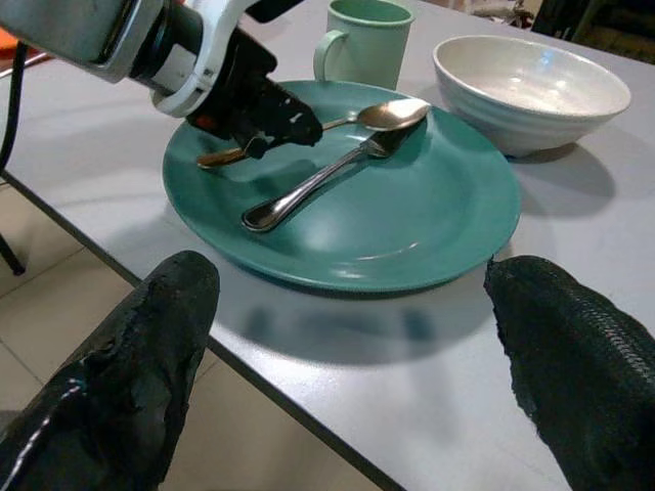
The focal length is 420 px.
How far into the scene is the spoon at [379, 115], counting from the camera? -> Roughly 328 mm.
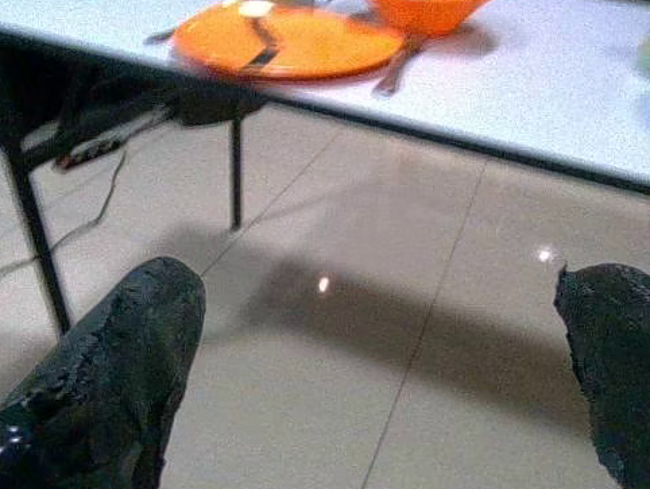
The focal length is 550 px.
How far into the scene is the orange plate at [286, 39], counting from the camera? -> Roughly 565 mm.
